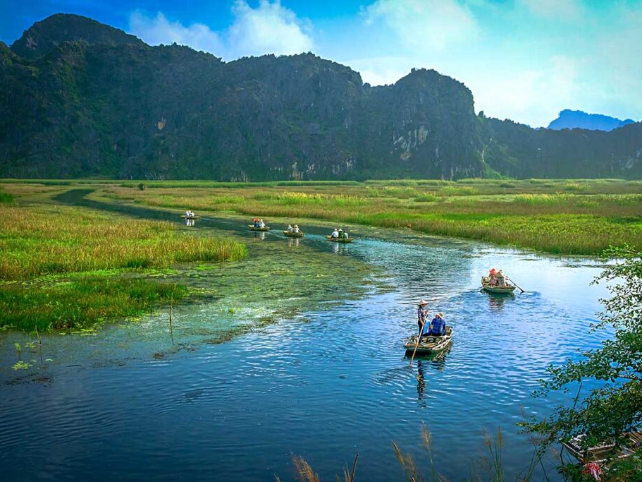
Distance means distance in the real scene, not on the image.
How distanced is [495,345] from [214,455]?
13.2 meters

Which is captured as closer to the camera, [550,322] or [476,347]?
[476,347]

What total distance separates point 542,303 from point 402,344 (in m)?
11.7

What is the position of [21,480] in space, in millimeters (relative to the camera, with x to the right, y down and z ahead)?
(-6749, 5389, 12552)

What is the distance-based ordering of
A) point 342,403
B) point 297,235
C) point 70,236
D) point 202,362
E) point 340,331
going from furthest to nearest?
1. point 297,235
2. point 70,236
3. point 340,331
4. point 202,362
5. point 342,403

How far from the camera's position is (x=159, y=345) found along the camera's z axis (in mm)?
22015

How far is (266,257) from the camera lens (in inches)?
1775

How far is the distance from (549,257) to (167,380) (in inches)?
1444

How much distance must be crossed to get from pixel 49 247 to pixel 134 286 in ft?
44.3

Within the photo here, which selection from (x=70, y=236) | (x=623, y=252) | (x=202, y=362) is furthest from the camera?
(x=70, y=236)

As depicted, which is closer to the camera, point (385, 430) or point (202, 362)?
point (385, 430)

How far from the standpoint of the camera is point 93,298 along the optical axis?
88.1 ft

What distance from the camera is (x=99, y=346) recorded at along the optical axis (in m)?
21.8

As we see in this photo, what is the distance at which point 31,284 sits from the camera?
30944 millimetres

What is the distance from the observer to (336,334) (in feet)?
78.3

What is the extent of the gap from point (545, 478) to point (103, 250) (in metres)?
34.5

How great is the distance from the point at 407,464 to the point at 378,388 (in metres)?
5.06

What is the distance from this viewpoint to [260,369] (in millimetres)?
19504

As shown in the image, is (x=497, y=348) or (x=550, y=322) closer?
(x=497, y=348)

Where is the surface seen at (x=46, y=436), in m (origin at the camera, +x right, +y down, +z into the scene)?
(-7.16, 5.10, 14.52)

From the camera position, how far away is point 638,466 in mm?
9488

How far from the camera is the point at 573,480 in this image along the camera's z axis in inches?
423

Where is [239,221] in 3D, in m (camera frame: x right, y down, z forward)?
(-11.19, -2.63, 76.15)
